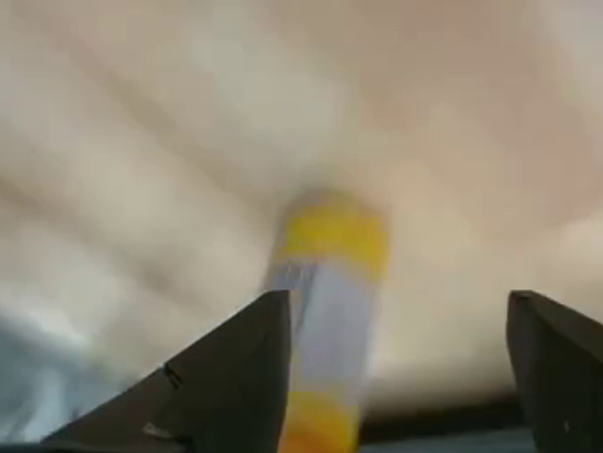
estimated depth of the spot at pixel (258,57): 0.140 meters
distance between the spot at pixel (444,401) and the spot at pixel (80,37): 0.202 meters
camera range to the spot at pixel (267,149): 0.163 meters
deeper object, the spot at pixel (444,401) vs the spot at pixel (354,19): The spot at pixel (444,401)
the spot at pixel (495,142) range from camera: 0.141 meters
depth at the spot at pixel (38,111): 0.173 meters
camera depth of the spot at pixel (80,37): 0.148 meters
